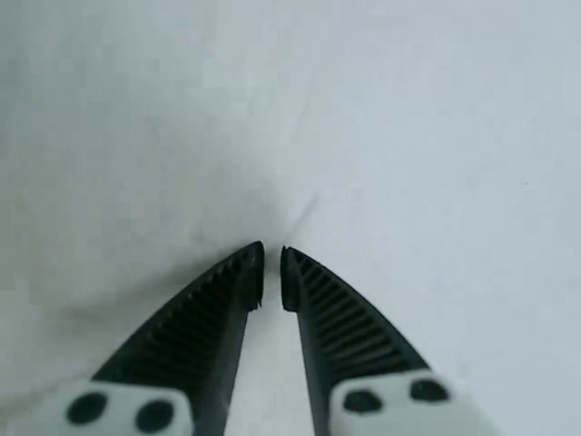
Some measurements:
Query: What's the camera depth reading for the surface at (205, 78)?
Result: I'd say 13.7 cm.
Query: How far is the surface at (303, 409) from me, looking through this camera?
Result: Roughly 16.8 cm from the viewpoint.
Query: Which lies at the greater depth: the surface at (62, 261) or the surface at (297, 113)?
Result: It would be the surface at (297, 113).
Query: depth from camera for the surface at (134, 128)
Result: 13.1 cm from the camera.
